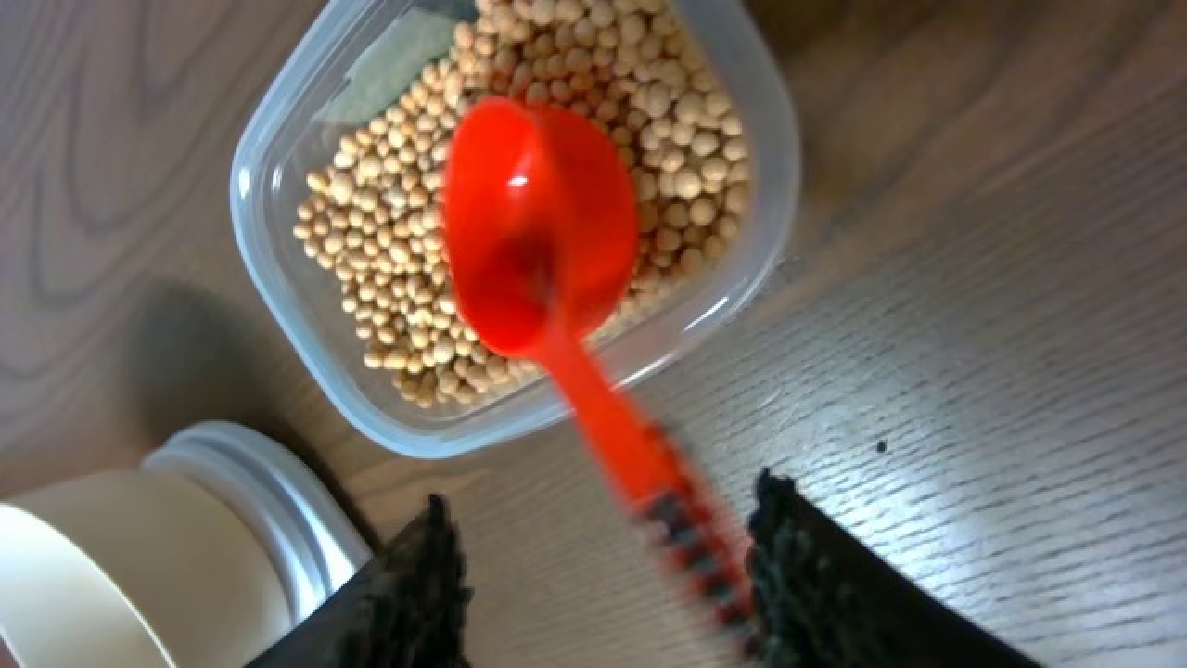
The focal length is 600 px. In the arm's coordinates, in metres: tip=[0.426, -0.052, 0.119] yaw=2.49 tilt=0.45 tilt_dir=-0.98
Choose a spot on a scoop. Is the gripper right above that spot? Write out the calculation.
Scoop: at (566, 201)
Going straight down, the gripper lands at: (745, 335)
Offset right in the image: about -0.029 m
Offset up in the image: about 0.050 m
Image right, in the arm's axes = (cos(yaw), sin(yaw)) = (cos(2.49), sin(2.49)) = (-0.795, 0.606)
Image up, in the arm's axes = (-sin(yaw), cos(yaw)) = (-0.606, -0.795)
Move = offset right * image right + offset up * image up = -0.029 * (-0.795, 0.606) + 0.050 * (-0.606, -0.795) = (-0.007, -0.057) m
New position = tip + move = (0.426, -0.052) + (-0.007, -0.057) = (0.419, -0.109) m
Length of the move = sqrt((-0.007)^2 + (-0.057)^2) = 0.057 m
Lined up (within 0.02 m)? 0.057 >= 0.02, so no
